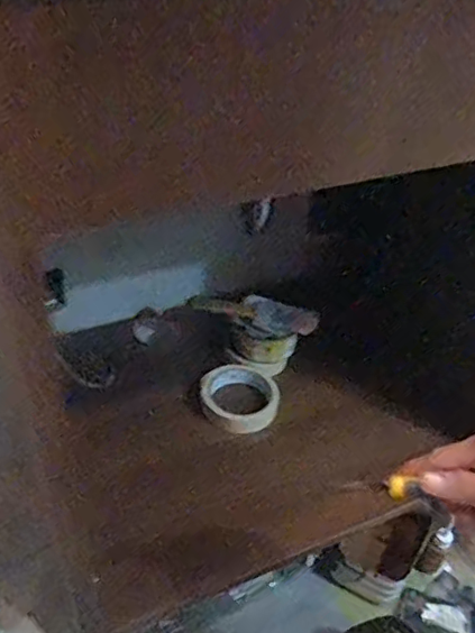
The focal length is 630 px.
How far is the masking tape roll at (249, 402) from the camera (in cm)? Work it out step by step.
Edges: (198, 398), (280, 398)
True span: about 10.3 cm
Apparent span = 280 - 198 = 82 px
Distance = focal length * true span / apparent span = 630 * 10.3 / 82 = 79.1 cm
